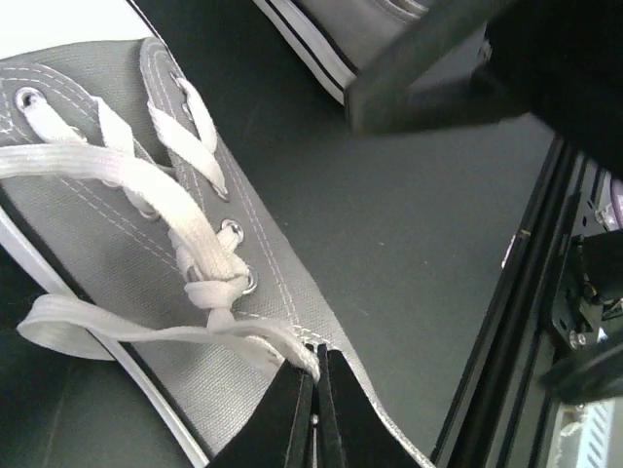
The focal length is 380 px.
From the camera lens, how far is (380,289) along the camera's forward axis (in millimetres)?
231

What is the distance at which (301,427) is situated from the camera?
0.061m

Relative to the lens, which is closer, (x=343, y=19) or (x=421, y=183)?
(x=343, y=19)

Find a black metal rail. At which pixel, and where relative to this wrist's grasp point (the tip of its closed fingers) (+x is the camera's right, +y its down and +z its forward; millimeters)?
(540, 323), offset (189, 39, 220)

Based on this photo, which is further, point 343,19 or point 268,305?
point 343,19

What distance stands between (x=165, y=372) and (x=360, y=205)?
0.153 metres

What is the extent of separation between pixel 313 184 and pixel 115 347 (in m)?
0.137

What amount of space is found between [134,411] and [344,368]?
10.9 cm

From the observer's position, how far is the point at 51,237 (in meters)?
0.121

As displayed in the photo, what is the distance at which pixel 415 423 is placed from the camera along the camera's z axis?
0.218 metres

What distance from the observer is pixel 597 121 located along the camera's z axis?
0.375 feet

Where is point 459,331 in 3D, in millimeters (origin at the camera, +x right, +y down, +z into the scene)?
(101, 64, 261)

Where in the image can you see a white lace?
(264, 341)

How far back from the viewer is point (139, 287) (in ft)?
0.418

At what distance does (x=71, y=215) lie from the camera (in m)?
0.124

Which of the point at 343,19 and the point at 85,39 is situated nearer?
the point at 85,39

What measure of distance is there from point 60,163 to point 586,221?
464 mm

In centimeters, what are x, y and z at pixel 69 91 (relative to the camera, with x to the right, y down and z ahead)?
(-7.6, -4.6, 11.9)

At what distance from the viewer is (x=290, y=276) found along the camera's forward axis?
0.437 feet
